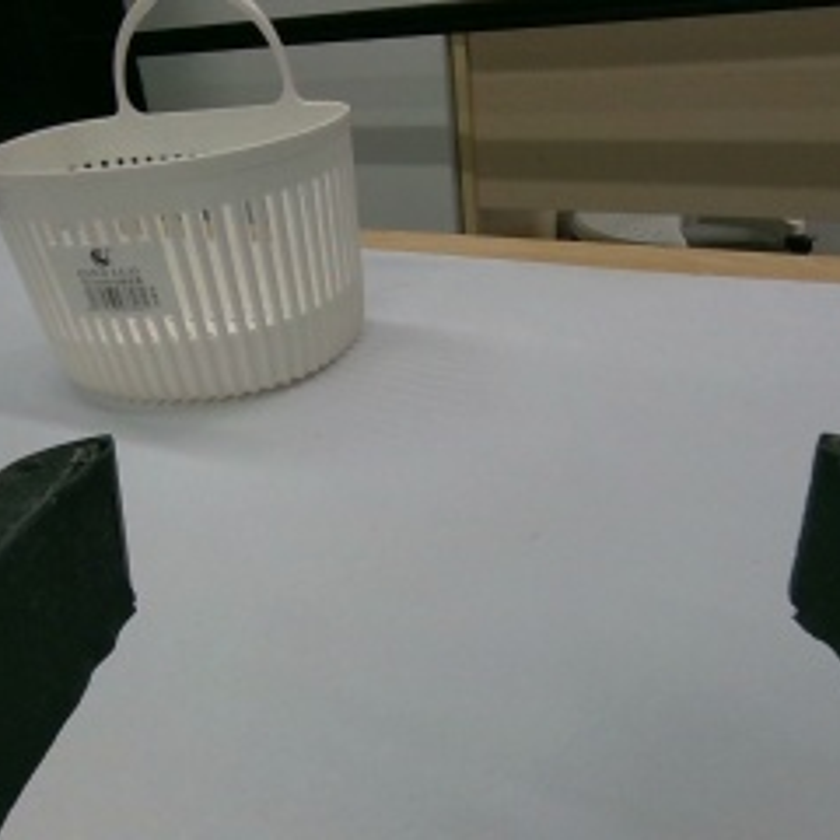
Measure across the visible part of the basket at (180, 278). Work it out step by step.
True size ≈ 14.5 cm
Opposite edges: (23, 276), (349, 132)
Size in pixels = √((349 - 23)² + (276 - 132)²) = 356 px
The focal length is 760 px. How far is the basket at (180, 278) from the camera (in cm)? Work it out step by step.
Distance = focal length · true size / size in pixels = 760 · 14.5 / 356 = 31.0 cm
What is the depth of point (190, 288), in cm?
29.0
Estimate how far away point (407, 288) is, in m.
0.41
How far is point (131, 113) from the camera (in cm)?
36.6
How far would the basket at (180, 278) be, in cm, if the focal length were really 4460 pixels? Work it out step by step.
Distance = focal length · true size / size in pixels = 4460 · 14.5 / 356 = 181.7 cm
